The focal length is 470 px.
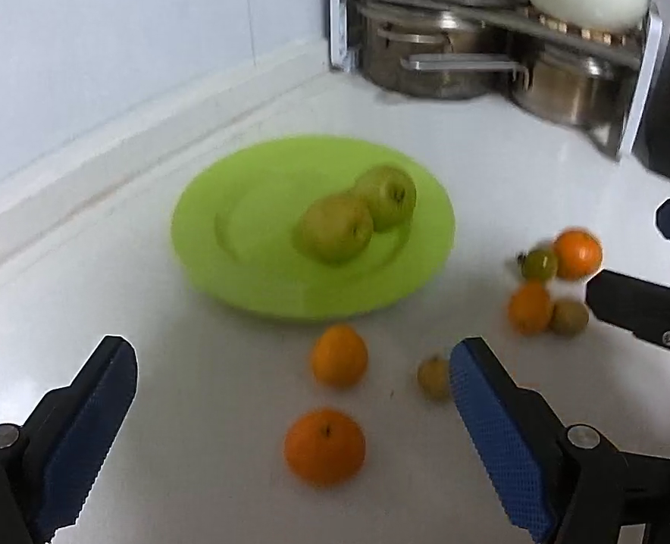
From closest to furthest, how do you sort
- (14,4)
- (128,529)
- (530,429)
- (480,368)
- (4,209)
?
(530,429) → (480,368) → (128,529) → (14,4) → (4,209)

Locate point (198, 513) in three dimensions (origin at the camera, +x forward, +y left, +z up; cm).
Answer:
(21.4, 6.8, -12.9)

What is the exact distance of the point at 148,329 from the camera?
0.298 m

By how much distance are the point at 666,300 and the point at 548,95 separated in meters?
0.453

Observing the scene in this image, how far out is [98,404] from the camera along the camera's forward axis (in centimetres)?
8.7

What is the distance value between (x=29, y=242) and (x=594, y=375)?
46.1 cm

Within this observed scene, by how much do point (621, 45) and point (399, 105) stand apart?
276mm

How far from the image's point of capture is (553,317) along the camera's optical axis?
0.946 feet

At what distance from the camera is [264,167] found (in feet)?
1.350

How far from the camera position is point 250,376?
27.6 cm

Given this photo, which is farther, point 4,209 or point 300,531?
point 4,209

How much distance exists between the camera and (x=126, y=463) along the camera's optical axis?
0.230 metres

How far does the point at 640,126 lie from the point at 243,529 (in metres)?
0.640

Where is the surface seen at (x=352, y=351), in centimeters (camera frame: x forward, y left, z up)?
(26.0, -1.0, -4.5)

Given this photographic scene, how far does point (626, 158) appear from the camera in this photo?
0.460 m

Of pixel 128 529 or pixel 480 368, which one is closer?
pixel 480 368

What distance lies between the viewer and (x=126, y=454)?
0.234 m

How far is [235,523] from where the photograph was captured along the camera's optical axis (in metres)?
0.211

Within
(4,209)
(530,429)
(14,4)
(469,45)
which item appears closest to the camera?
(530,429)

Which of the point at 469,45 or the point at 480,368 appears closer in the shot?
the point at 480,368

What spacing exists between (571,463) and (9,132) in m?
0.417

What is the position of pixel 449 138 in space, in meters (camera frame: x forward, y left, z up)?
(0.478, -0.125, 0.141)

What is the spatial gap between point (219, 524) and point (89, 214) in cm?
30.2
